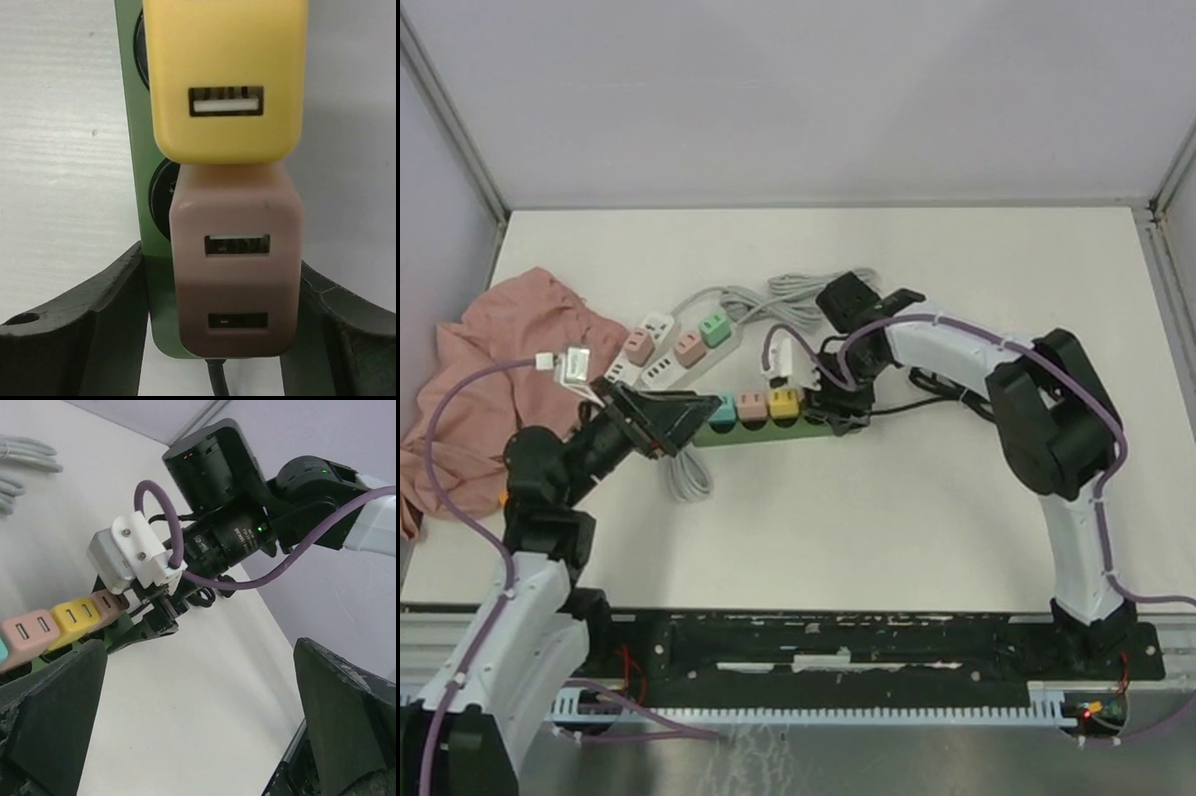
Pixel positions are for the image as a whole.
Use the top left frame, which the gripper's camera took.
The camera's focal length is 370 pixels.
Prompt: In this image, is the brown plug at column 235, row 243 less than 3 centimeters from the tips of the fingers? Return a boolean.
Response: False

